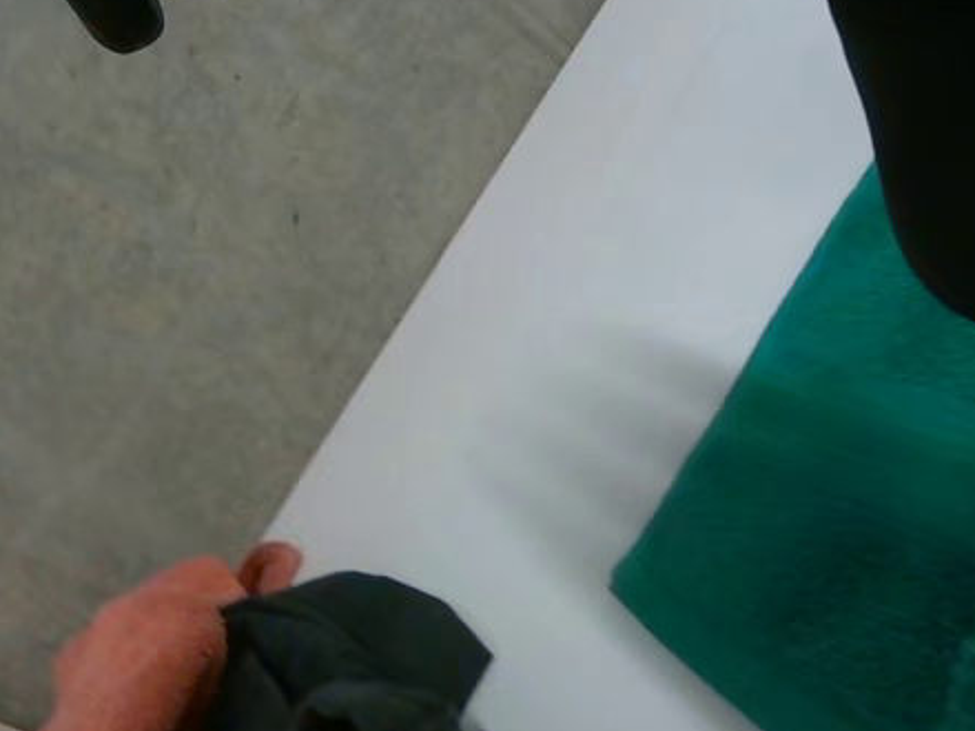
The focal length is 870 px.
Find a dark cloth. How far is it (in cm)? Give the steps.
Location: (364, 654)
Opposite edges: (227, 668), (486, 668)
Size in the image = 486 - 227 = 259 px
Actual size: about 10.4 cm
Depth = focal length * actual size / size in the image = 870 * 10.4 / 259 = 34.9 cm
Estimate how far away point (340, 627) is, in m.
0.374
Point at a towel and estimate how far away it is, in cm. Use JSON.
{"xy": [896, 548], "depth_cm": 23.5}
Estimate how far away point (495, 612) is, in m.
0.338
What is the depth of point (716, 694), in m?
0.252
